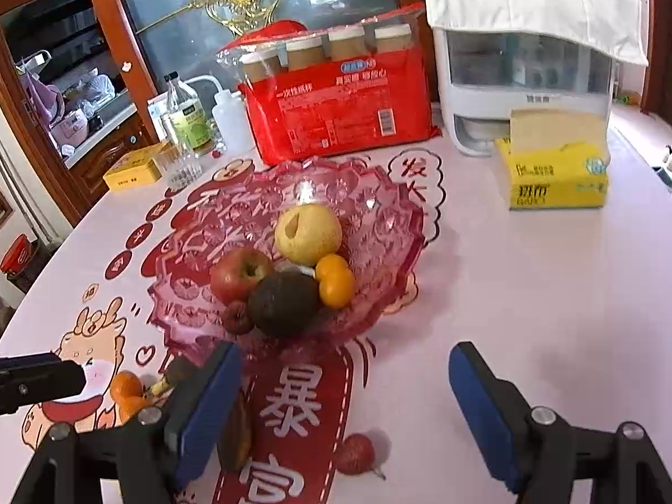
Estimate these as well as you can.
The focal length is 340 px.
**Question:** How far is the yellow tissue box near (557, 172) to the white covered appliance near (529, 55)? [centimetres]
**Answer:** It's about 16.0 centimetres.

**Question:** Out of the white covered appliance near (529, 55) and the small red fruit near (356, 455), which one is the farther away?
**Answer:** The white covered appliance.

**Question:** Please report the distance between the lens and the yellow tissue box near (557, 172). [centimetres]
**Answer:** Roughly 32.6 centimetres.

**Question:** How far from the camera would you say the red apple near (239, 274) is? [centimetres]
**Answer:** Its depth is about 30.8 centimetres.

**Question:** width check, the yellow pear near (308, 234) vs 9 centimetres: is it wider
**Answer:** No.

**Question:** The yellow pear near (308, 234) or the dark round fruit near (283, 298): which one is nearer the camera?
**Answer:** The dark round fruit.

